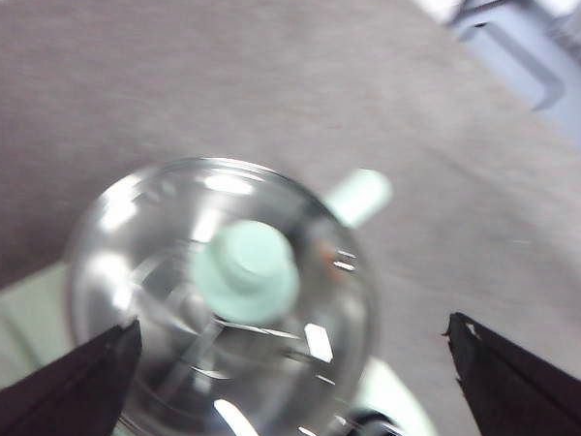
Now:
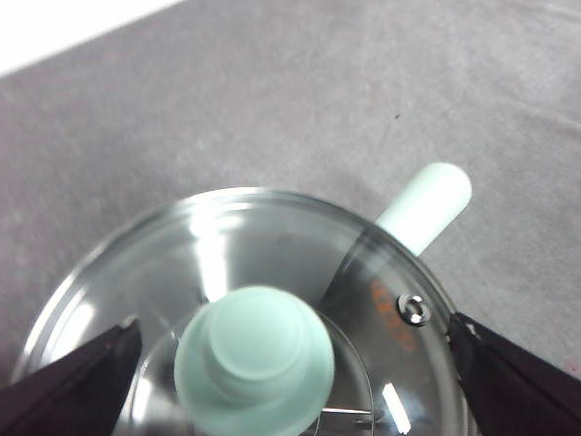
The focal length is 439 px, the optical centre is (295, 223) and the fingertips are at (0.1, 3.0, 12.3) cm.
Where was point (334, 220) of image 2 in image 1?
[295, 195]
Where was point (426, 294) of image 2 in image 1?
[356, 254]
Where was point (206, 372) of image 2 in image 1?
[220, 272]
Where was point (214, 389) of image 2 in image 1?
[221, 285]
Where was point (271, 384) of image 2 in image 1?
[266, 281]
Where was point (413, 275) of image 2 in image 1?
[347, 241]
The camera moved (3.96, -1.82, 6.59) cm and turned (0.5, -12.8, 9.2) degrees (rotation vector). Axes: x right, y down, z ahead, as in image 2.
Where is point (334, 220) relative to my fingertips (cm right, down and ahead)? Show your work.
Match in image 1: (295, 195)
Lens distortion: small
With the camera's turn undone = (295, 195) rotated by (-0.5, 12.8, -9.2) degrees = (390, 191)
Shift in x = 390 − 334 = 56 px
Pixels from centre = 390 − 295 = 95 px
Depth = (focal length × move right − pixels from centre × move ahead) / shift = (439 × 3.96 − 95 × 6.59) / 56 = (1738.44 − 626.05) / 56 = 1112.39 / 56 = 19.9 cm
Right of the camera = (x − centre x) × depth / focal length = (334 − 295) × 19.9 / 439 = 1.8 cm
Down from the camera = (y − centre y) × depth / focal length = (220 − 223) × 19.9 / 439 = -0.1 cm
From the fingertips = (right, down, depth) − fingertips = (1.8, -0.1, 19.9) − (0.1, 3.0, 12.3) = (1.7, -3.1, 7.6) cm
Would closing now pinch that exact spot? no
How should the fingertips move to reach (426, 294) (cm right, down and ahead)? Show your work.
Match in image 1: (356, 254)
Lens distortion: small
With the camera's turn undone = (356, 254) rotated by (-0.5, 12.8, -9.2) degrees = (465, 241)
Shift in y = 241 − 294 = -53 px
Pixels from centre = 241 − 223 = 18 px
Depth = (focal length × move down − pixels from centre × move ahead) / shift = (439 × (-1.82) − 18 × 6.59) / (-53) = (-798.98 − 118.62) / (-53) = -917.6 / (-53) = 17.3 cm
Right of the camera = (x − centre x) × depth / focal length = (426 − 295) × 17.3 / 439 = 5.2 cm
Down from the camera = (y − centre y) × depth / focal length = (294 − 223) × 17.3 / 439 = 2.8 cm
From the fingertips = (right, down, depth) − fingertips = (5.2, 2.8, 17.3) − (0.1, 3.0, 12.3) = (5.1, -0.2, 5.0) cm
Would closing now pinch that exact spot? no
